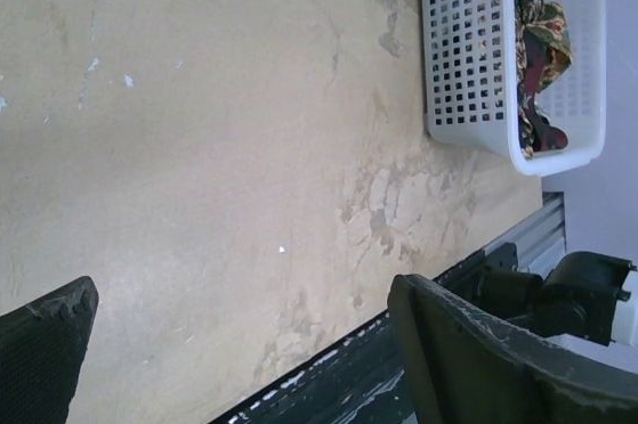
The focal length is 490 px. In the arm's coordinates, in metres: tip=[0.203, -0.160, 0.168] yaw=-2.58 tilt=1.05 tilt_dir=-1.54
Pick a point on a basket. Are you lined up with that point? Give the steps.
Basket: at (471, 39)
Where the gripper would land if lowered vertically: (68, 251)
Offset right in the picture: about 0.322 m
Offset up in the picture: about 0.176 m
Picture right, in the arm's axes = (cos(yaw), sin(yaw)) = (cos(-2.58), sin(-2.58)) = (-0.846, -0.533)
Picture up, in the arm's axes = (-sin(yaw), cos(yaw)) = (0.533, -0.846)
Move = offset right * picture right + offset up * picture up = 0.322 * (-0.846, -0.533) + 0.176 * (0.533, -0.846) = (-0.179, -0.321) m
Target = tip + move = (0.203, -0.160) + (-0.179, -0.321) = (0.024, -0.481) m
Length of the move = sqrt((-0.179)^2 + (-0.321)^2) = 0.368 m
Lined up (within 0.02 m)? 0.368 >= 0.02, so no
